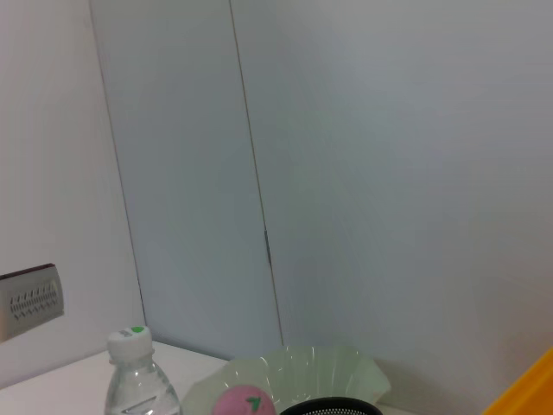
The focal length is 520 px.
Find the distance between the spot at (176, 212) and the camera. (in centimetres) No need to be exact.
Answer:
84
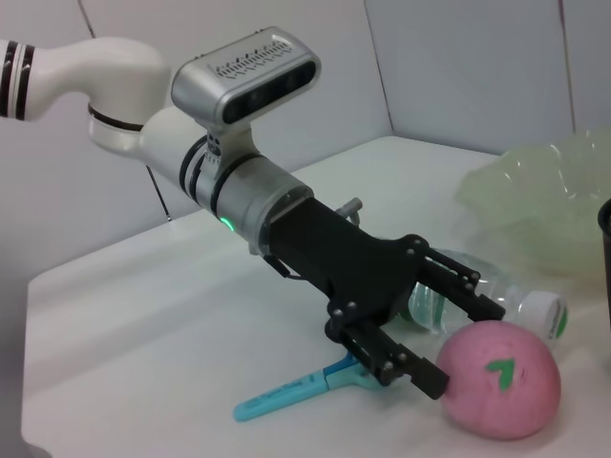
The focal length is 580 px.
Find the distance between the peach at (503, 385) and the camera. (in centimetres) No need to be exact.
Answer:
31
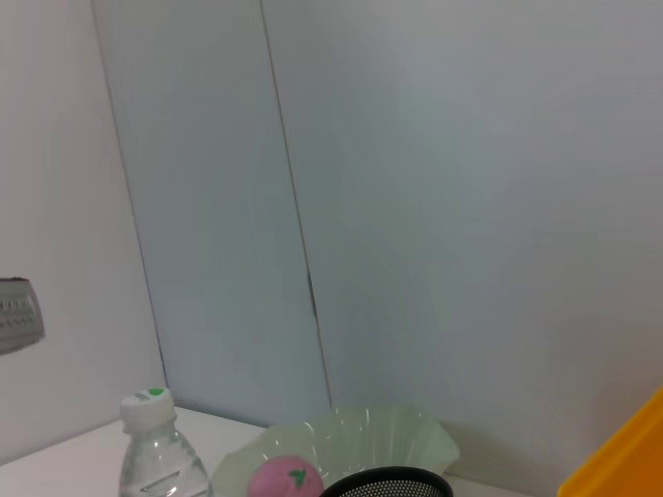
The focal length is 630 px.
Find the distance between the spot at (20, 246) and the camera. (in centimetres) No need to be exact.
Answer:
86
